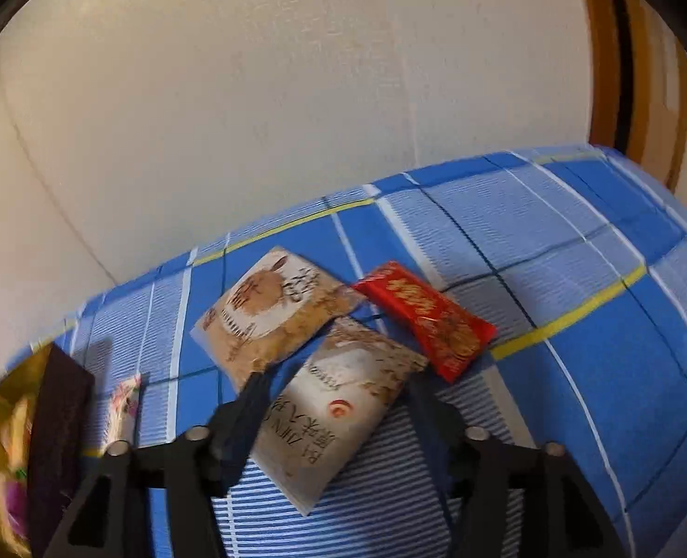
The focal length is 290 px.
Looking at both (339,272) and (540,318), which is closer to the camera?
(540,318)

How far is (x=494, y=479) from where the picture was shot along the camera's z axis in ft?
0.161

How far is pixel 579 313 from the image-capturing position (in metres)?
0.120

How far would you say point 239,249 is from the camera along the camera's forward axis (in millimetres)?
226

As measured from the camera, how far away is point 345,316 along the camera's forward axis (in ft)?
0.489

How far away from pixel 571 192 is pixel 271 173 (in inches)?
11.30

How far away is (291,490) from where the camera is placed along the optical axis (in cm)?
9.3

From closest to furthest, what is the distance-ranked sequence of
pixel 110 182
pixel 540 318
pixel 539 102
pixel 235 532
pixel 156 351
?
pixel 235 532
pixel 540 318
pixel 156 351
pixel 110 182
pixel 539 102

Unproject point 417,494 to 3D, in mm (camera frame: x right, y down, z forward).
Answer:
(30, 84, 86)

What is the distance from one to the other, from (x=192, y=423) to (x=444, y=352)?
0.450 ft

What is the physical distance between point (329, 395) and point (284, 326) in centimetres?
4.2

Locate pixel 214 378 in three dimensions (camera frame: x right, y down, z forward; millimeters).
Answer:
(-74, 56, 145)

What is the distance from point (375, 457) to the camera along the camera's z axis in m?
0.101

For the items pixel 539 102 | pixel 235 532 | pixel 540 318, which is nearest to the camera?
pixel 235 532

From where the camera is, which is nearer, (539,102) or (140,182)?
(140,182)

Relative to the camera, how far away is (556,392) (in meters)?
0.098

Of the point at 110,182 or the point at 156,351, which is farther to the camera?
the point at 110,182

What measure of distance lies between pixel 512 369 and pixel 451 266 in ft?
0.240

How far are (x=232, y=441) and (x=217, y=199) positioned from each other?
0.253m

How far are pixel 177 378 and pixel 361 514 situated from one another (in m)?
0.133

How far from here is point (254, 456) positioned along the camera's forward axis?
105 mm

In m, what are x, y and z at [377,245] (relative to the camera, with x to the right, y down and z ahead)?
(0.023, -0.022, 0.190)

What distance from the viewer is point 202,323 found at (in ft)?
0.524
